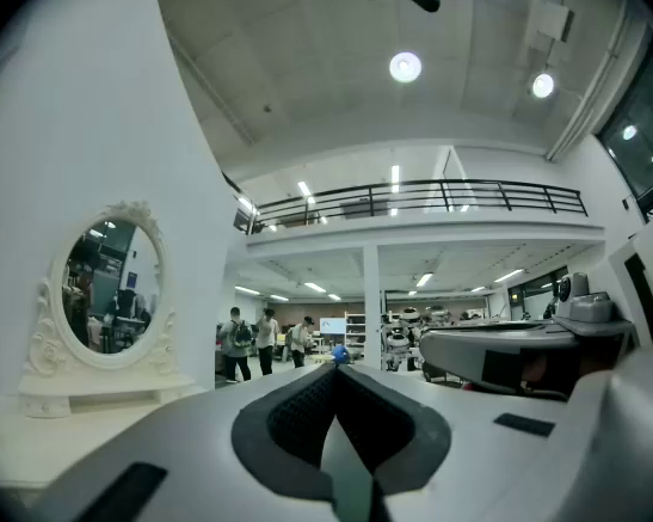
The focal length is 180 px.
From the lens, the spot at 491,196 is about 248 centimeters away.
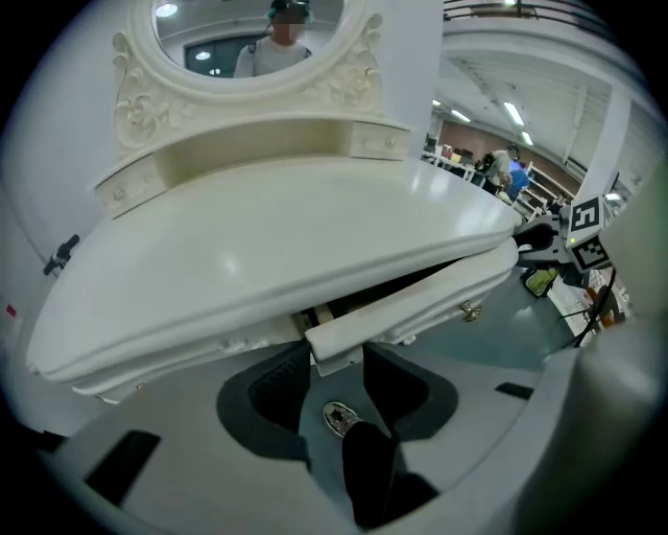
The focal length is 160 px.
From the lens, the spot at 376,239 is about 10 centimeters away.
